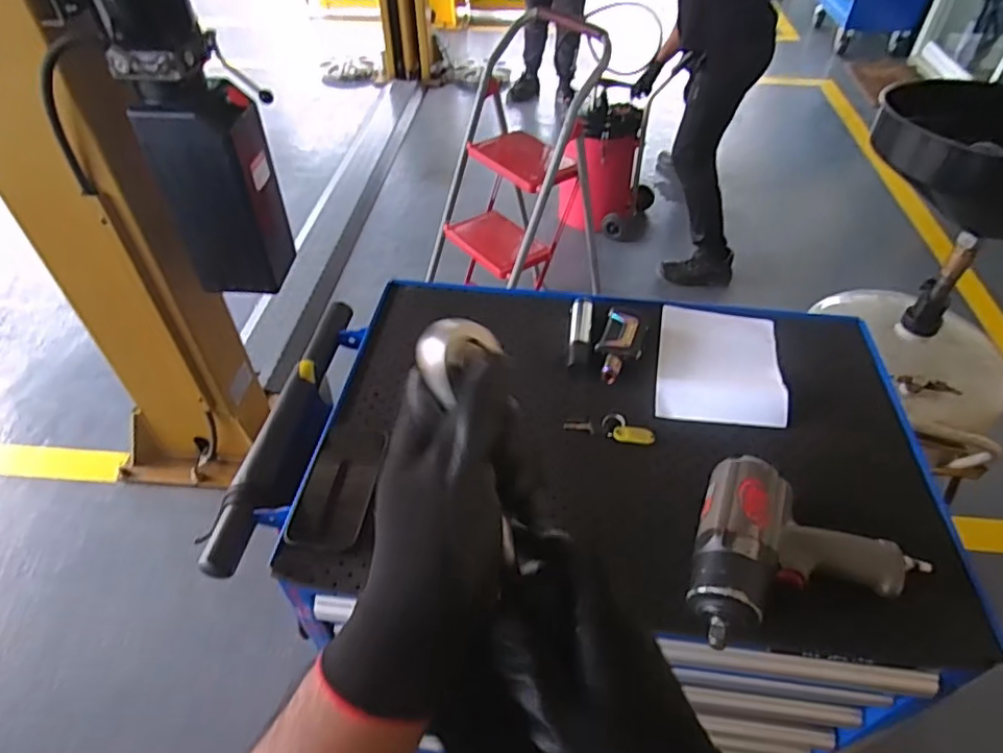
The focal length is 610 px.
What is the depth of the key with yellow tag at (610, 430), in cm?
70.6
